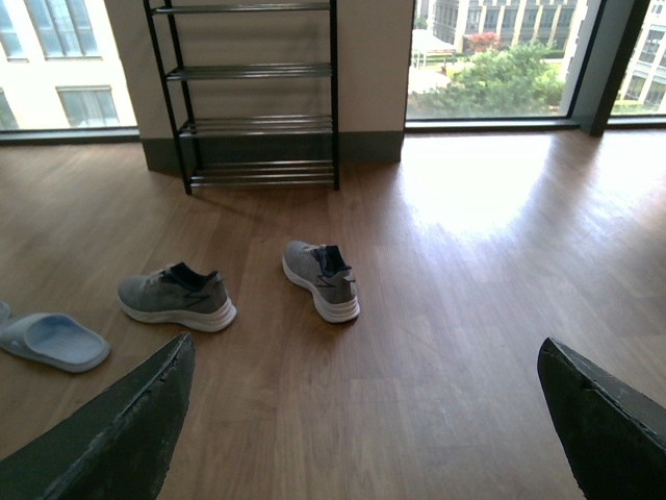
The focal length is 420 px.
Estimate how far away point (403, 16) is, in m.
1.278
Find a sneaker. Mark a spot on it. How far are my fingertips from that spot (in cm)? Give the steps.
Where the fingertips would meet: pixel (365, 347), depth ~ 10.0 cm
Sneaker: pixel (321, 277), depth ~ 79.6 cm
Forward = object depth - fingertip depth = 79.6 - 10.0 = 69.6 cm
Right of the fingertips ~ -3.1 cm
Down from the fingertips ~ 2.1 cm
Total distance = sqrt(forward**2 + right**2 + down**2) = sqrt(69.6**2 + (-3.1)**2 + 2.1**2) = 69.7 cm
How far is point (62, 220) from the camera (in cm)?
119.9
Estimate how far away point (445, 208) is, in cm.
124.7
